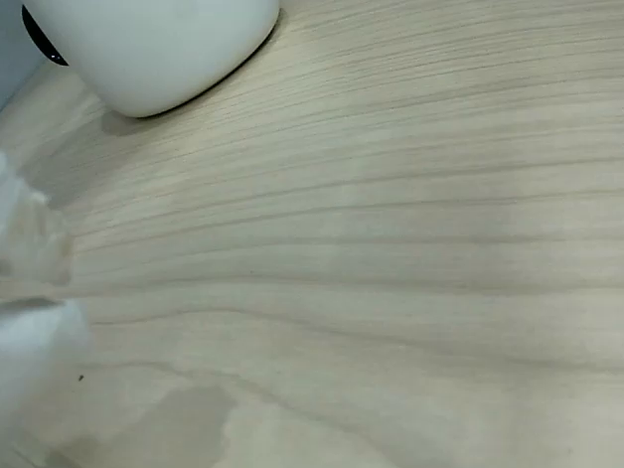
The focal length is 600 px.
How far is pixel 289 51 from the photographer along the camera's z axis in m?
0.188

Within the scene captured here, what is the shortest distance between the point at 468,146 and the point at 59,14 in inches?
5.29

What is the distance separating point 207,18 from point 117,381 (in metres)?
0.116

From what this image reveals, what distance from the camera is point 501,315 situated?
0.082 metres

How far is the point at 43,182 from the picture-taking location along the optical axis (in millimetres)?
232

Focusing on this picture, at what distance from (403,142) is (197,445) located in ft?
0.241

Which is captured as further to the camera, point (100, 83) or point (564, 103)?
point (100, 83)

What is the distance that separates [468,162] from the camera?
10.8 cm

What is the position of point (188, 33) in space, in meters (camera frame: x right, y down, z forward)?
(-0.040, -0.064, 0.174)

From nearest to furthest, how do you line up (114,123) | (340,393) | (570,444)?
1. (570,444)
2. (340,393)
3. (114,123)

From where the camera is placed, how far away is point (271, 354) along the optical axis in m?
0.100

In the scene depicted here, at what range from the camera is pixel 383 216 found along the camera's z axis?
110 millimetres

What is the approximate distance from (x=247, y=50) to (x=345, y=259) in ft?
0.371

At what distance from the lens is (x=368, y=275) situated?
3.98 inches

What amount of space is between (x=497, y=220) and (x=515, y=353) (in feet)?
0.086

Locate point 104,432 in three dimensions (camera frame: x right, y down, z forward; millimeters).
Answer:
(-42, 40, 106)

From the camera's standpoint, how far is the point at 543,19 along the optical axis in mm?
131

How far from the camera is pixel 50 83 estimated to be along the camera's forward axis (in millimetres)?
404

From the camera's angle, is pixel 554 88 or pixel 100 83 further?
pixel 100 83

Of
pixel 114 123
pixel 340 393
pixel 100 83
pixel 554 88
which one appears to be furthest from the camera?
pixel 114 123

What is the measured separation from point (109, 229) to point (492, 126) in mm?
110

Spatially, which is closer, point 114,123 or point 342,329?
point 342,329

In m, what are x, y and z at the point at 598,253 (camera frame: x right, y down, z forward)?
(0.043, 0.003, 0.080)
